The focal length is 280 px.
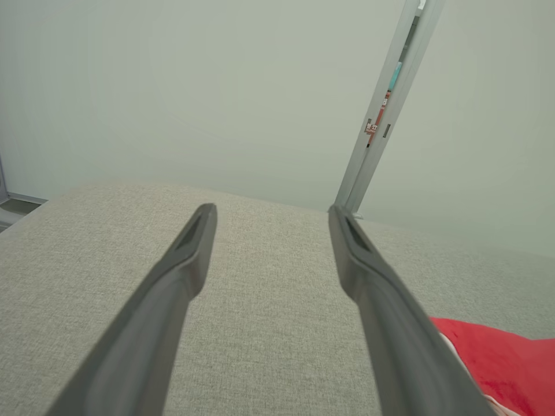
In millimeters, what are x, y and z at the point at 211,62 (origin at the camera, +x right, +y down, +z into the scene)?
(-153, -342, 639)

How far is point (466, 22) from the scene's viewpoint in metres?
0.61

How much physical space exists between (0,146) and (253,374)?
969 mm

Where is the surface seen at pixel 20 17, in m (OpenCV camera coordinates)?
(-0.601, -0.446, 0.588)

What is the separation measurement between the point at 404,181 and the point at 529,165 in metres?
0.33

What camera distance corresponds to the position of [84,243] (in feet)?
0.99

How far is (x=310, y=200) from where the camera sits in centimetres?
80.7

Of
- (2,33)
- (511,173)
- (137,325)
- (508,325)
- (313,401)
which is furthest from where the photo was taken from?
(511,173)

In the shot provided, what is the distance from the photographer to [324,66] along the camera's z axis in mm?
645

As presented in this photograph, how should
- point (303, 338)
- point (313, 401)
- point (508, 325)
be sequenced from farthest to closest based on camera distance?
1. point (508, 325)
2. point (303, 338)
3. point (313, 401)

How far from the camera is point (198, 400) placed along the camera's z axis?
0.639 feet

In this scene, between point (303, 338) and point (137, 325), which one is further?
point (303, 338)

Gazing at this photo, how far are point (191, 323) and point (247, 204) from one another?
0.802ft

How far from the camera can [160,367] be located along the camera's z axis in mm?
61

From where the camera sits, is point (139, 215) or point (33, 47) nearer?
point (139, 215)

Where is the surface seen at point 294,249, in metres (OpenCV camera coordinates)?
(0.022, 0.053, 0.364)

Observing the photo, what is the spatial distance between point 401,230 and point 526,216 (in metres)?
0.61

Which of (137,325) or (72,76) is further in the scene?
(72,76)

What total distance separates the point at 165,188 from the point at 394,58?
578 mm

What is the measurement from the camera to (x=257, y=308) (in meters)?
0.27

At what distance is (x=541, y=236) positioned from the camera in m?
0.86

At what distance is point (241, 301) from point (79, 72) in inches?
28.44

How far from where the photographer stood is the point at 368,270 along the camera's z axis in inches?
2.99
